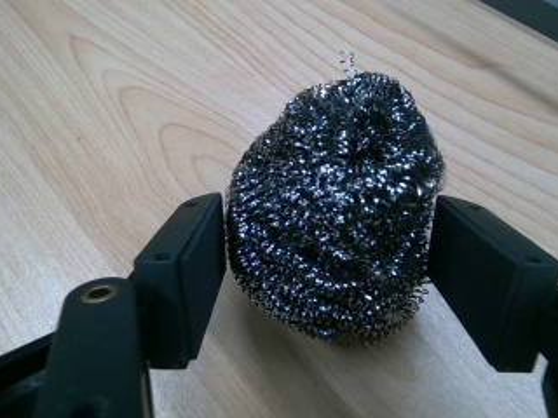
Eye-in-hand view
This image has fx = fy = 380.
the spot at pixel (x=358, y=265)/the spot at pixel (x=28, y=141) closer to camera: The spot at pixel (x=358, y=265).
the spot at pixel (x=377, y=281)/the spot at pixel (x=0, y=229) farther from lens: The spot at pixel (x=0, y=229).
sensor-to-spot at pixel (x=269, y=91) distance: 6.3 in.
